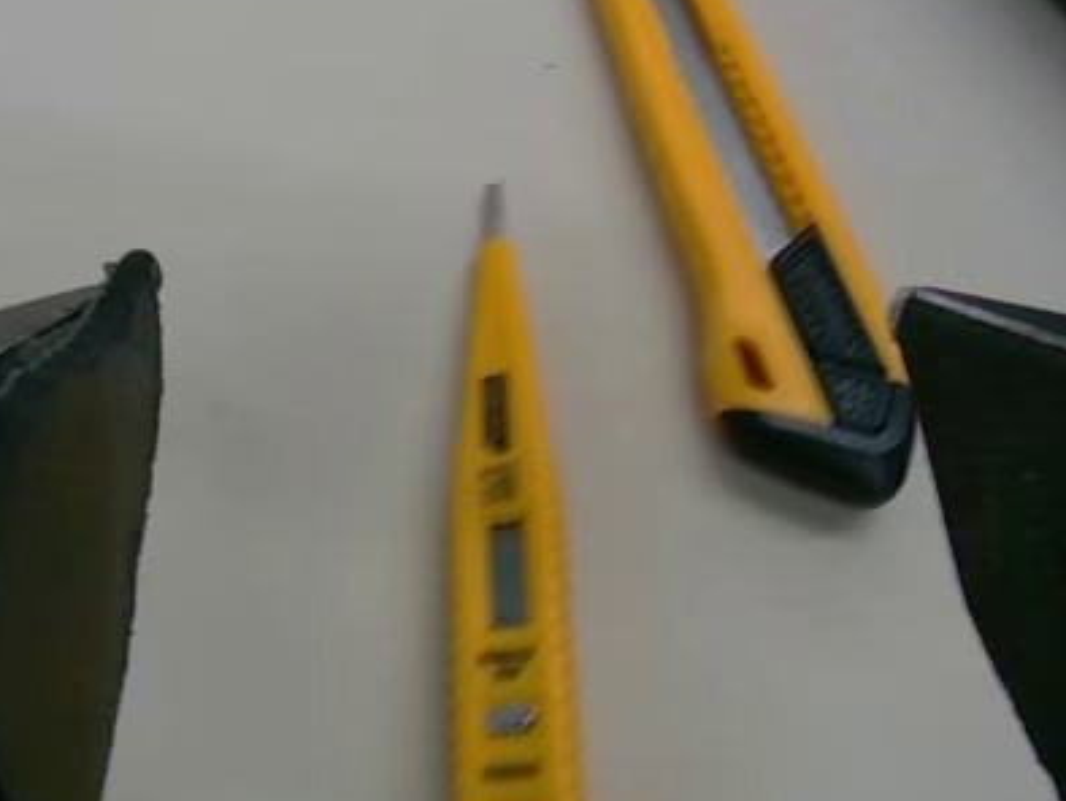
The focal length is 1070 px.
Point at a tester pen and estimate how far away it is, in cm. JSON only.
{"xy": [507, 593], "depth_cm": 16.6}
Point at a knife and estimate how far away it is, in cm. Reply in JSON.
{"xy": [723, 185], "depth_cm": 21.0}
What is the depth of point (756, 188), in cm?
21.4
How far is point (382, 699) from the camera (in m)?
0.165
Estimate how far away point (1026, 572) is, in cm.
7.8
